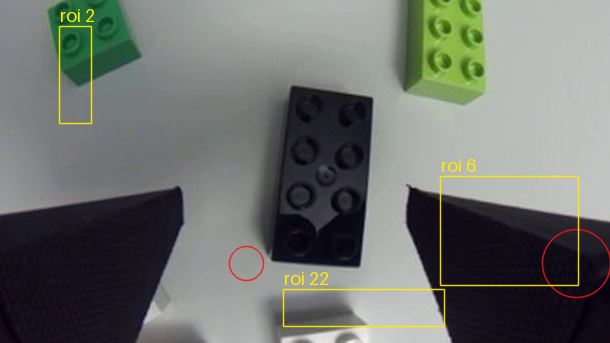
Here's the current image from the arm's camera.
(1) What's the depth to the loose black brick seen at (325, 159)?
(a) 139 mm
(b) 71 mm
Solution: (a) 139 mm
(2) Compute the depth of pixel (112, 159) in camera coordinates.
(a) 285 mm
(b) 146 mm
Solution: (b) 146 mm
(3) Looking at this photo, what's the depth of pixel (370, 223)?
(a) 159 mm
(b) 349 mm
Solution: (a) 159 mm
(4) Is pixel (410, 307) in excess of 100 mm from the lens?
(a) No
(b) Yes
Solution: (b) Yes
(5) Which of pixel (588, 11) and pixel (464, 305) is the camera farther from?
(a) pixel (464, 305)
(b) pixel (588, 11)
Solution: (b) pixel (588, 11)
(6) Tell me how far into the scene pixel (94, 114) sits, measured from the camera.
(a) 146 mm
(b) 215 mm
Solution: (a) 146 mm
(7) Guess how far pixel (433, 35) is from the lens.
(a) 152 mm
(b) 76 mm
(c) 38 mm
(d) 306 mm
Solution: (a) 152 mm
